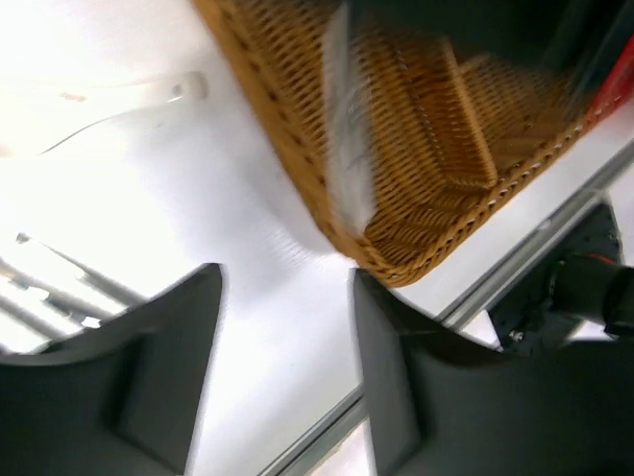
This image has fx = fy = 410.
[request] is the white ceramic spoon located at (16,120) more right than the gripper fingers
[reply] no
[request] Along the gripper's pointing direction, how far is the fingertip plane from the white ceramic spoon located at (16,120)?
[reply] 9.9 cm
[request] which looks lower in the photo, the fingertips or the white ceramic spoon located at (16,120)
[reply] the fingertips
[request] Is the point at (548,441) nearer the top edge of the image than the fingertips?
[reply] no
